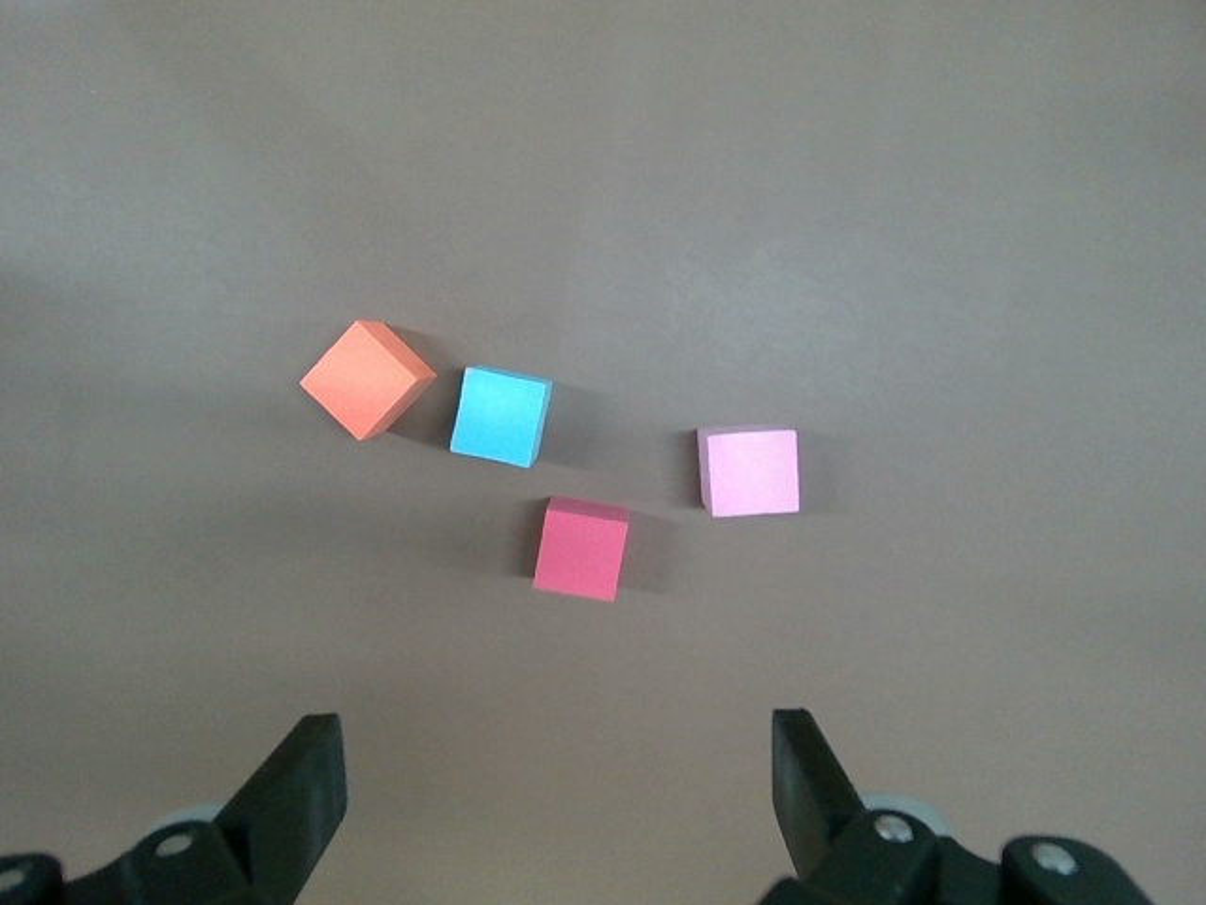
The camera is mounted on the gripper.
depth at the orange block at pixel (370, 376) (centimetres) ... 51.1
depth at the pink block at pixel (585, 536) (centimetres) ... 52.4
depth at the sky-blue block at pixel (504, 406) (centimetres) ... 51.4
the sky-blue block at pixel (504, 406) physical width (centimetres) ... 6.0
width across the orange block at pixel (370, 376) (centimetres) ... 6.6
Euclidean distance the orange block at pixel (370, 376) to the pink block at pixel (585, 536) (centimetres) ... 18.9
